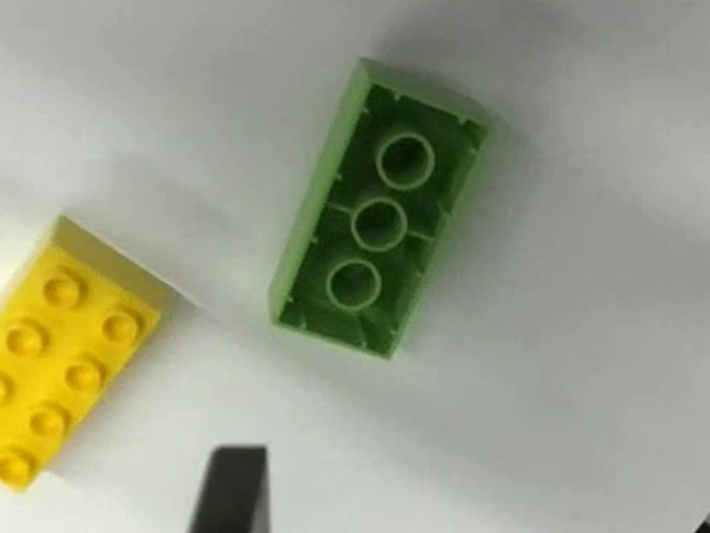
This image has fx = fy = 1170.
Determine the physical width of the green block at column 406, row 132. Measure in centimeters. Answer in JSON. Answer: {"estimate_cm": 3.5}
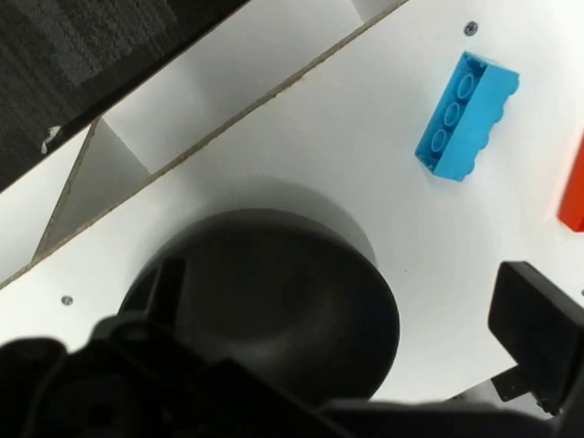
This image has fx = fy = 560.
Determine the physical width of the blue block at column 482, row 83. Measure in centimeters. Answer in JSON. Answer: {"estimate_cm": 3.3}
